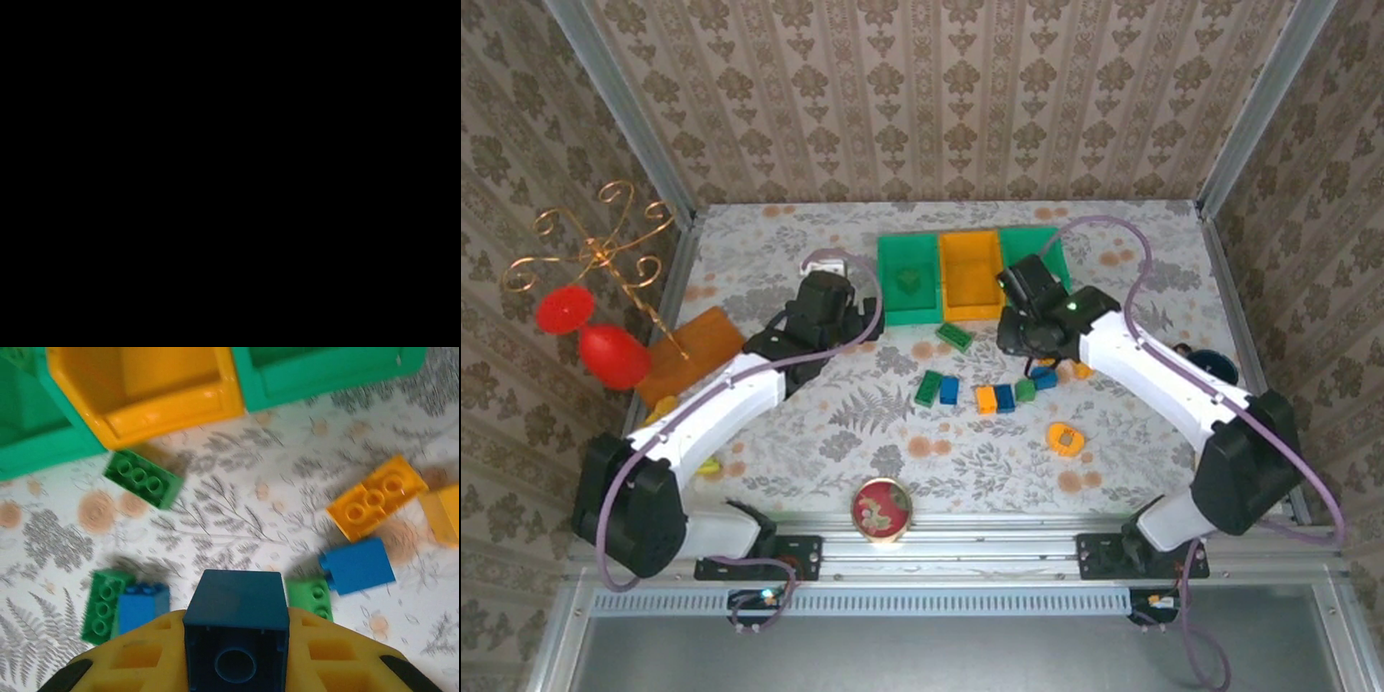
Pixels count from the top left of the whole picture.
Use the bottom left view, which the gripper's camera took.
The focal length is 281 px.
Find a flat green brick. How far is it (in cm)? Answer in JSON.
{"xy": [142, 478], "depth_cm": 24.2}
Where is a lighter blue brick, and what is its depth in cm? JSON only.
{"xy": [358, 566], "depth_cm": 19.1}
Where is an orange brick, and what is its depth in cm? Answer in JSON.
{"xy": [373, 497], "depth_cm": 20.2}
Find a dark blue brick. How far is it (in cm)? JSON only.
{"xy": [236, 606], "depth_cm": 8.2}
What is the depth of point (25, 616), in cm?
28.8
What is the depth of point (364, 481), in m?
0.200
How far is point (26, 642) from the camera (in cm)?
28.7
